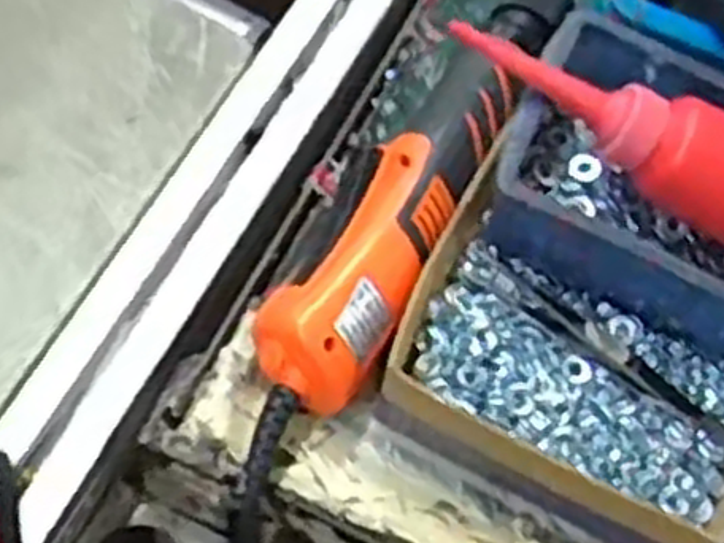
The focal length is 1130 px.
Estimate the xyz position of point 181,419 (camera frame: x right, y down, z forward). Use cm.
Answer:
(-6.7, 5.5, 42.8)

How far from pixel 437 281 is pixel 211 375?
0.308ft

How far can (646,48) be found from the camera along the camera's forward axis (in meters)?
0.44

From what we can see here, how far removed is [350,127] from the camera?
49.6 centimetres

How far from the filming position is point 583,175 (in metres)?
0.45

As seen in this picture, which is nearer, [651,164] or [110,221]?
[651,164]

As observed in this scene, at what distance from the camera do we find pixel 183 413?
42.9 cm

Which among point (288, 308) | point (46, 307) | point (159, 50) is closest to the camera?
point (288, 308)

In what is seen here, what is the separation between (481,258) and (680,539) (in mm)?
127

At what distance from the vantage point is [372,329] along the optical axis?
42.2 centimetres

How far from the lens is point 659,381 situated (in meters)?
0.43

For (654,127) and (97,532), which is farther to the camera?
(97,532)

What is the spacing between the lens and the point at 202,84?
517 mm

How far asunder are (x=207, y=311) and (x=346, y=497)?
0.10m

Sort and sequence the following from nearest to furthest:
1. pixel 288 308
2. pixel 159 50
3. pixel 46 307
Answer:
1. pixel 288 308
2. pixel 46 307
3. pixel 159 50

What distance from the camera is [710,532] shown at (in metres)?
0.41

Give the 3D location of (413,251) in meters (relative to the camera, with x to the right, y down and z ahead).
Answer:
(0.020, -0.008, 0.436)

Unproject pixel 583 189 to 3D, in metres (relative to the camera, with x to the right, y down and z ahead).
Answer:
(0.088, -0.033, 0.450)

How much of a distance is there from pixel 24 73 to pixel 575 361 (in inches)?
10.64

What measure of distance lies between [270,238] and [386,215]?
6.2 cm

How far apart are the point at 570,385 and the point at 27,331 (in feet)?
0.70

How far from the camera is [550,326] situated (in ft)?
1.42
